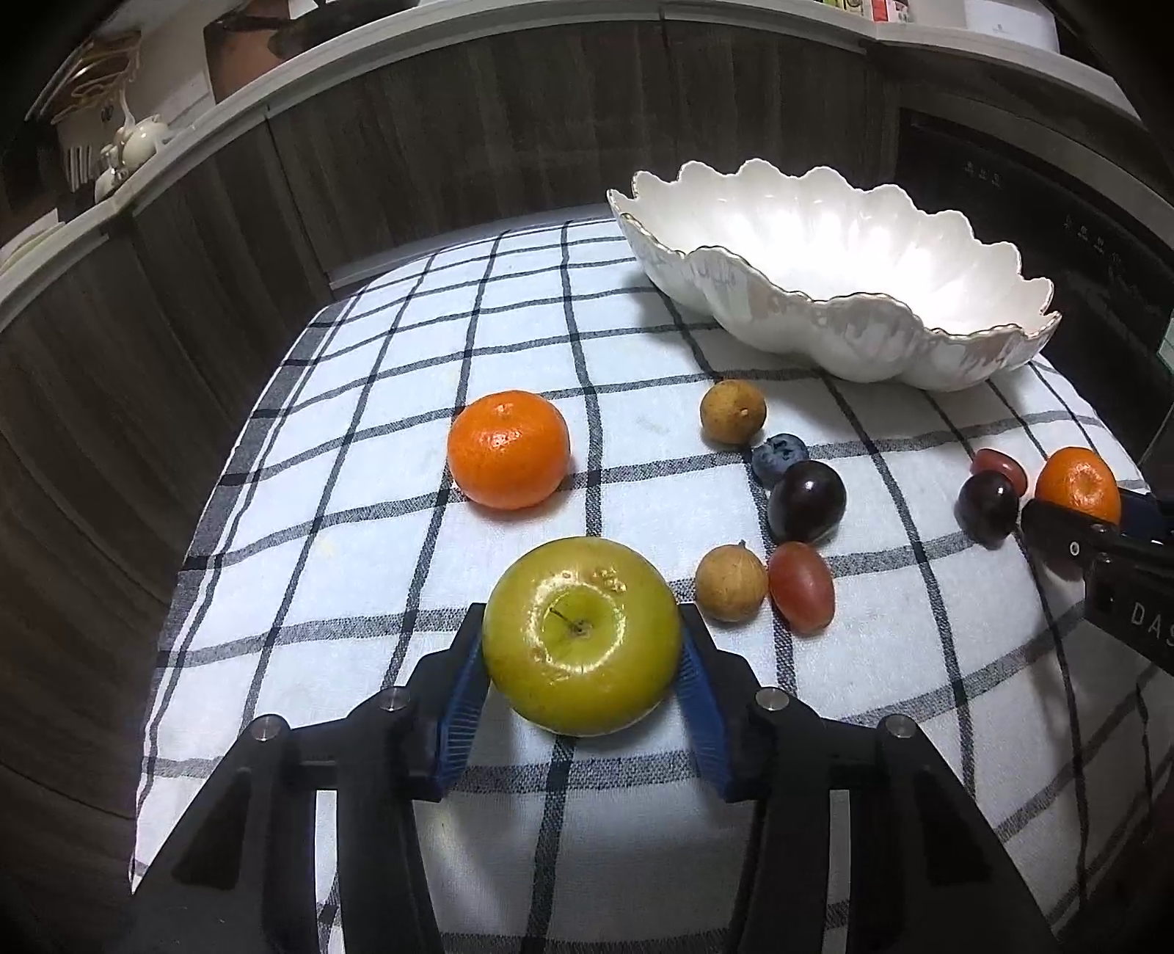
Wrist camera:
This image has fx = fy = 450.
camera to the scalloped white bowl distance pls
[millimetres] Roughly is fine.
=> 247 mm
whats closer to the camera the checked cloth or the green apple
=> the green apple
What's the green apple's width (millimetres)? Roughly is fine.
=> 44 mm
